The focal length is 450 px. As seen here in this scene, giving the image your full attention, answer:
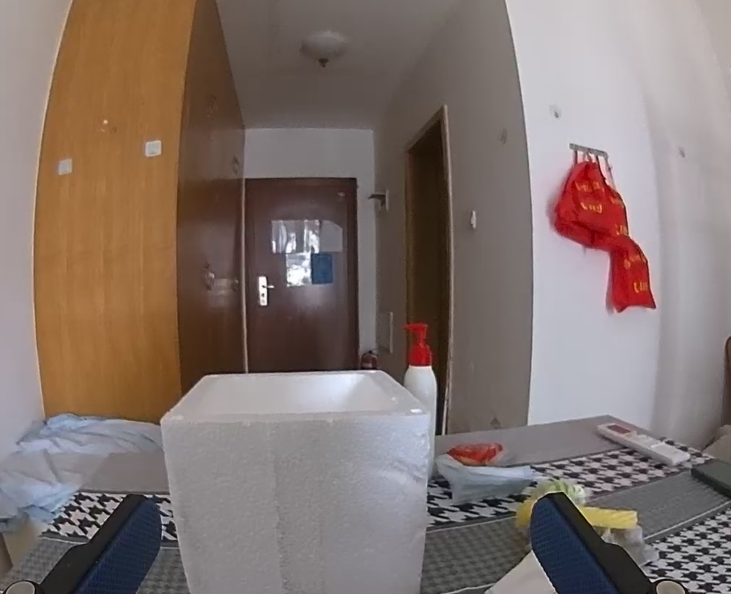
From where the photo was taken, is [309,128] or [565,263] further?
[309,128]

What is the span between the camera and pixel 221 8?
1963 millimetres

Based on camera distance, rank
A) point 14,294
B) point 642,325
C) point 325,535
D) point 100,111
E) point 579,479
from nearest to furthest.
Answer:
1. point 325,535
2. point 579,479
3. point 14,294
4. point 100,111
5. point 642,325

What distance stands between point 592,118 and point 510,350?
3.500ft

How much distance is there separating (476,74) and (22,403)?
7.716 feet

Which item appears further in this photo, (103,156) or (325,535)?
(103,156)

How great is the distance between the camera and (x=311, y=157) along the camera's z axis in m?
4.03

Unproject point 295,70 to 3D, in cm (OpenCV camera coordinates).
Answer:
(-46.8, -162.2, 284.5)

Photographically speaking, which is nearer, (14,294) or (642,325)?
(14,294)

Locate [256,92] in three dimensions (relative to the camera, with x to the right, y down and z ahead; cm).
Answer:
(-81.8, -161.9, 315.5)

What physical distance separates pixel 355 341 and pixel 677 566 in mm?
3852

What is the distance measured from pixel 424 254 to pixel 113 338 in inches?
83.83

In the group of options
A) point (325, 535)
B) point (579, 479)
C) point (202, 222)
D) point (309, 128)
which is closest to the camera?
point (325, 535)

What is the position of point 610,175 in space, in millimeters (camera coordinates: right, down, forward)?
(1022, -544, 1627)

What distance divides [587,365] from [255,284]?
3.01 m

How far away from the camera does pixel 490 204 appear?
6.179 ft

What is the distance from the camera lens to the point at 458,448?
584mm

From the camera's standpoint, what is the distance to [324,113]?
3.68 m

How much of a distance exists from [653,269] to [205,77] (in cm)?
219.0

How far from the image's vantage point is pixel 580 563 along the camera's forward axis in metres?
0.07

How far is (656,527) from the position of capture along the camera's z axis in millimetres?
357

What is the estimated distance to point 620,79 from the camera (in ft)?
5.42

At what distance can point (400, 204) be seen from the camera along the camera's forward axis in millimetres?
3254
